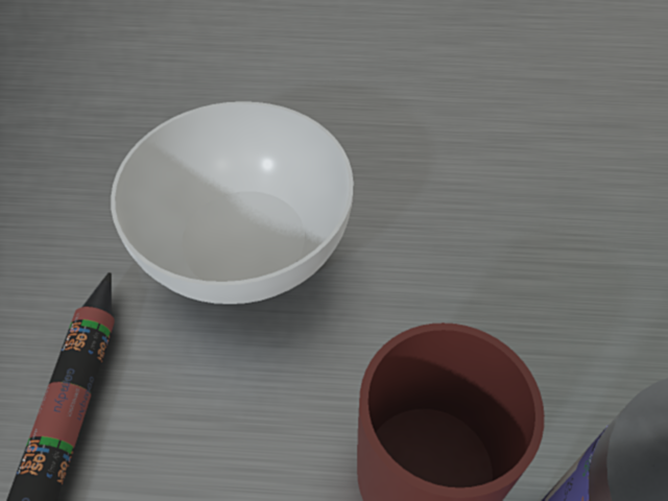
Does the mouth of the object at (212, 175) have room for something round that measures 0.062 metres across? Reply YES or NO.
YES
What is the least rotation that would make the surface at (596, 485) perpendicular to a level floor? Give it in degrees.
0
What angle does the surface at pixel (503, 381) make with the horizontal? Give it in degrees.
90
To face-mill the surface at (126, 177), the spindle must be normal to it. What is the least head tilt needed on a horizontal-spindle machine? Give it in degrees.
5
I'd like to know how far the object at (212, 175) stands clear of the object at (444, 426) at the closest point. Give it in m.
0.059
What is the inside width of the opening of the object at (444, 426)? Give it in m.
0.055
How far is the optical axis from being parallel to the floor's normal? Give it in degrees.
35
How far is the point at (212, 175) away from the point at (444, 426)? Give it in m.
0.175
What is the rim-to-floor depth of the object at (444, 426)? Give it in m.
0.070
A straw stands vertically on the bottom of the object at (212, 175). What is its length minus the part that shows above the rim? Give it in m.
0.042
